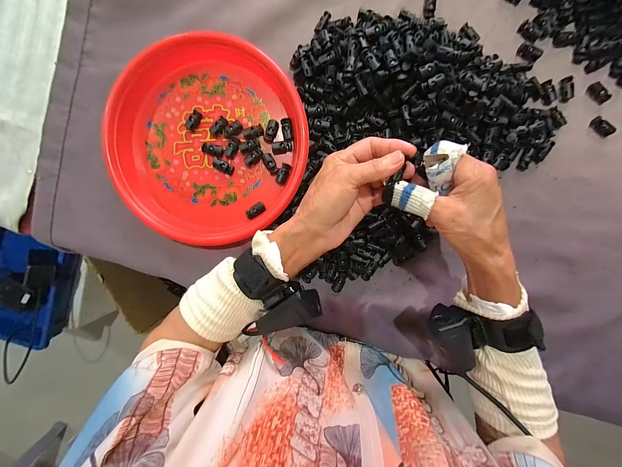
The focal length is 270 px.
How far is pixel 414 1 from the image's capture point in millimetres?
339

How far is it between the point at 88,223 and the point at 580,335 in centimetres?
71.5

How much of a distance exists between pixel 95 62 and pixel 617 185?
71.4 cm

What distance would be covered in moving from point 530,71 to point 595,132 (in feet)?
0.386

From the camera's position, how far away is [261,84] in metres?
0.351

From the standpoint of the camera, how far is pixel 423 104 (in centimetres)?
31.5

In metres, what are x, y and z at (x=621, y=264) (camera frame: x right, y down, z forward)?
(0.417, 0.042, 0.356)

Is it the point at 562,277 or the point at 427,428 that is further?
the point at 562,277

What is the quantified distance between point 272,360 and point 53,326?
767 mm

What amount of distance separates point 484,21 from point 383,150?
0.853 ft

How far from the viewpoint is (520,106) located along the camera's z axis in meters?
0.328

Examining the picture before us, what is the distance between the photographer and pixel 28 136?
0.369m

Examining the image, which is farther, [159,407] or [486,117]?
[486,117]

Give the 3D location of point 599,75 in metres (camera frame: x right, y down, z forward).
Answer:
(0.367, -0.201, 0.338)

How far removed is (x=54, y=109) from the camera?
0.359 meters

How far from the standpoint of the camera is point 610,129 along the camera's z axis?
0.338 metres

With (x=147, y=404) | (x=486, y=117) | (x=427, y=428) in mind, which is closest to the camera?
(x=147, y=404)

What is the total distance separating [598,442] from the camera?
3.817 ft

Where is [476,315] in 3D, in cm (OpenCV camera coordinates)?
(16.3, 8.1, 26.2)

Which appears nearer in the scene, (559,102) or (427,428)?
(427,428)

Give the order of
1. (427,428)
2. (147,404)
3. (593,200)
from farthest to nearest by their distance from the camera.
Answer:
(593,200) > (427,428) > (147,404)

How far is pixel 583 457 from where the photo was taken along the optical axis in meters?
1.195

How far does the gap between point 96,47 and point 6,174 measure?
220 mm
